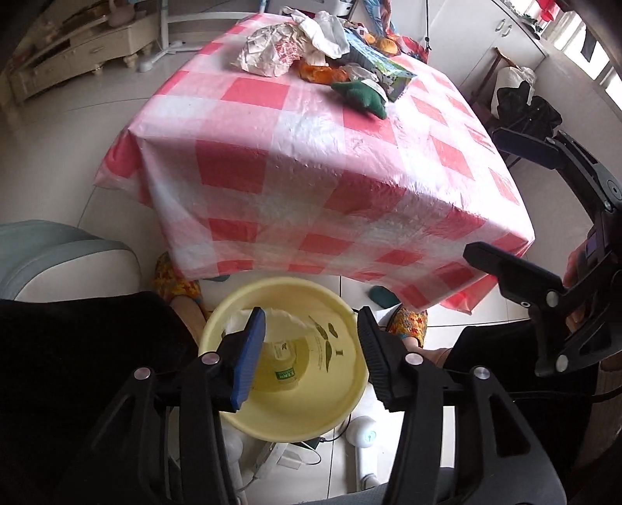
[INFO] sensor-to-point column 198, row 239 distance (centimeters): 27.8
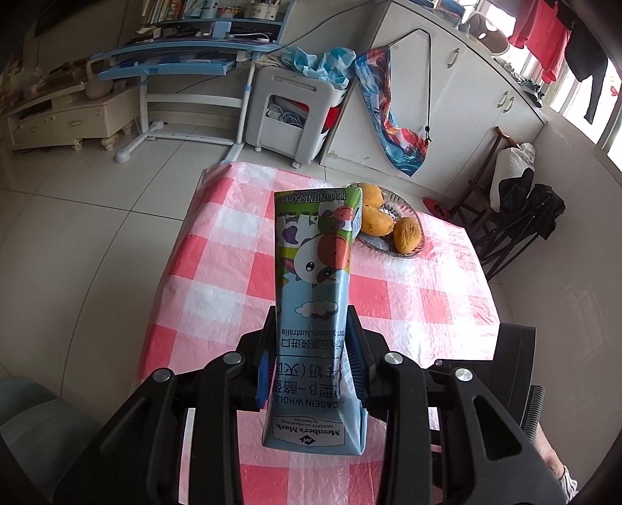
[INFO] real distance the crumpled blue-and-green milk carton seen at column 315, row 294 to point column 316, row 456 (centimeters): 17.3
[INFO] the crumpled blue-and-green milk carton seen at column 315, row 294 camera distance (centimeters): 9.8
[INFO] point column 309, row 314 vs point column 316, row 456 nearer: point column 309, row 314
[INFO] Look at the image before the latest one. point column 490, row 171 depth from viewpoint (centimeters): 25.4
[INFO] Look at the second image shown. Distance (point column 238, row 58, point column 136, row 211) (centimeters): 67.6
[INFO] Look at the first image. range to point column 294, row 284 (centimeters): 31.9
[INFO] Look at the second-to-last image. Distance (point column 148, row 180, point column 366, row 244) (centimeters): 24.8
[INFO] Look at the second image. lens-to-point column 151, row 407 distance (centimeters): 4.9
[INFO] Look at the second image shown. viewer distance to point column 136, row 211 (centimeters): 74.0
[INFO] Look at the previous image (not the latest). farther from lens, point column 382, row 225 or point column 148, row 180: point column 382, row 225
